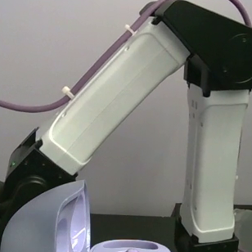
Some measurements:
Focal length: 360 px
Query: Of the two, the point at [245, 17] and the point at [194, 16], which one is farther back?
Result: I'd go with the point at [245, 17].
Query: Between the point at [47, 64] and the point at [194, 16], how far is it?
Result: ~47.8 cm
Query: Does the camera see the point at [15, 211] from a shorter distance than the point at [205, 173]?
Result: Yes.
